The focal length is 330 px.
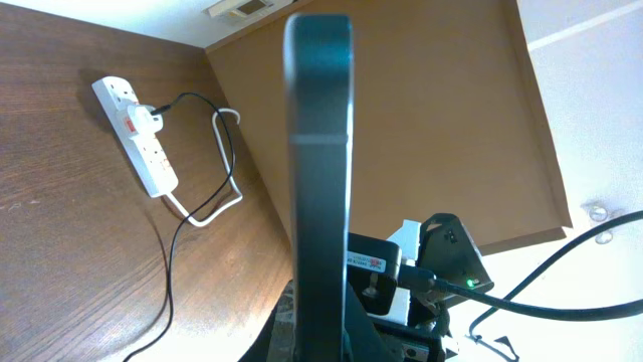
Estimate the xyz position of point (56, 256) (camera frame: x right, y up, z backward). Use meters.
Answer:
(-0.312, -0.088, -0.379)

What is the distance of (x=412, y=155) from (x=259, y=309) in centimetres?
55.8

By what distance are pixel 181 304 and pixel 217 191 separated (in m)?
0.279

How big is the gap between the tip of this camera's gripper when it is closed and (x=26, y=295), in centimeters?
40.3

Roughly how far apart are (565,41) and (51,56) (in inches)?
71.50

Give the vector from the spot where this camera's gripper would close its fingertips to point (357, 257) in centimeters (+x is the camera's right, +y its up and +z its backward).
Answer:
(2.0, -0.7, -7.9)

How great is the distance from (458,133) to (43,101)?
0.848m

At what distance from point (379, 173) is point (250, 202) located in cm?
36.8

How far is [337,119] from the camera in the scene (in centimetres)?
5.0

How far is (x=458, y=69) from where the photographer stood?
2.715ft

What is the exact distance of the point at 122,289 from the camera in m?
0.443

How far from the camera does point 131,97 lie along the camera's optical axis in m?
0.545

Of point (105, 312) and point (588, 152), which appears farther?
point (588, 152)

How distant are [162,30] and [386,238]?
2.549 ft

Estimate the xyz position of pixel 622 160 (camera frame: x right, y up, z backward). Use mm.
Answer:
(1394, 99, -1498)

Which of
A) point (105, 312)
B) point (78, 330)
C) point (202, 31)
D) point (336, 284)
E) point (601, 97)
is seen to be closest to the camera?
point (336, 284)

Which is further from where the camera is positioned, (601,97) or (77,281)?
(601,97)

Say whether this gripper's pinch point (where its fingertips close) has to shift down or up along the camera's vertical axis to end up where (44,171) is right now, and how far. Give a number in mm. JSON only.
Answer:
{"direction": "up", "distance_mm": 46}

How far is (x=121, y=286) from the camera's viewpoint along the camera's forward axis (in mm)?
443

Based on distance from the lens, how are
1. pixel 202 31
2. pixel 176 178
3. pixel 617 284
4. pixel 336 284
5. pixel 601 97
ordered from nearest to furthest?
pixel 336 284
pixel 176 178
pixel 202 31
pixel 601 97
pixel 617 284

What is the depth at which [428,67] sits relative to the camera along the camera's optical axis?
84.1 centimetres

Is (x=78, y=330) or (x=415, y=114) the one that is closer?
(x=78, y=330)

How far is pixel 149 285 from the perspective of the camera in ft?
1.602

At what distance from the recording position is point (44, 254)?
1.205 feet

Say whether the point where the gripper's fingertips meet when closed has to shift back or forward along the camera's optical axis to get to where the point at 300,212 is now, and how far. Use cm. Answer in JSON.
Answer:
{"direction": "back", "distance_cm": 4.0}

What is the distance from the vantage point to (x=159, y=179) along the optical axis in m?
0.547

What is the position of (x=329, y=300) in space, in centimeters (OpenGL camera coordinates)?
(0.1, -2.2, -6.1)
